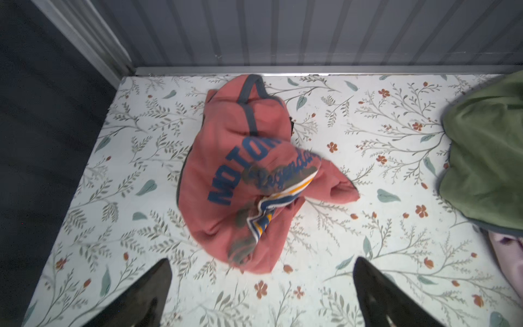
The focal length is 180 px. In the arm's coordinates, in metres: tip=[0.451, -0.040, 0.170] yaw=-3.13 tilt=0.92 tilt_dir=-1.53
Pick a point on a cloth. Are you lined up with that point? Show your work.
Cloth: at (240, 175)
Where the gripper would land if lowered vertically: (265, 263)
Error right in the picture ≈ -0.025 m
Error up in the picture ≈ 0.082 m
Picture right, in the arm's axes = (cos(yaw), sin(yaw)) = (cos(-3.13), sin(-3.13)) = (-1.000, -0.012)
Picture up, in the arm's axes = (-sin(yaw), cos(yaw)) = (0.012, -1.000)
Move = error right × picture right + error up × picture up = -0.025 × (-1.000, -0.012) + 0.082 × (0.012, -1.000) = (0.026, -0.082) m
Target = tip + move = (0.451, -0.040) + (0.026, -0.082) = (0.477, -0.122) m
Distance to move = √(0.026² + (-0.082)²) = 0.086 m
Lined up (within 0.02 m)? 0.086 ≥ 0.02, so no
